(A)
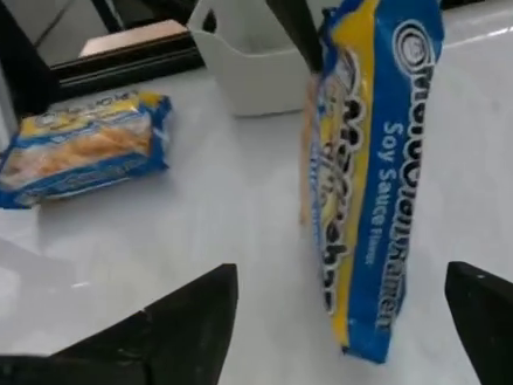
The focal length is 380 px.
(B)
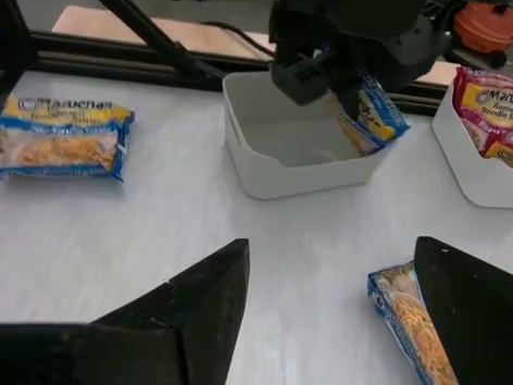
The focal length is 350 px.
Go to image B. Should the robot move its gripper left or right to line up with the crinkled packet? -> left
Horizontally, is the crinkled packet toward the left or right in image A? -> left
